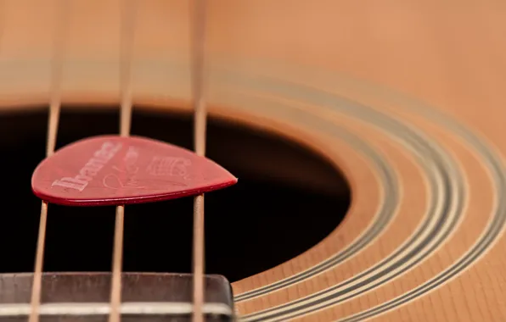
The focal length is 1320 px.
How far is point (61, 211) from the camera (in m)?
0.199
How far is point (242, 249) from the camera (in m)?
0.187
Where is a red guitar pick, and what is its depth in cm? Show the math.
Location: (125, 173)
Opposite edges: (33, 174), (233, 176)
Size in pixels = sqrt((233 - 33)**2 + (176 - 174)**2) = 200 px
True size ~ 2.9 cm
Distance = focal length * true size / size in pixels = 1320 * 2.9 / 200 = 19.1 cm
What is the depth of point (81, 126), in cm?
22.1
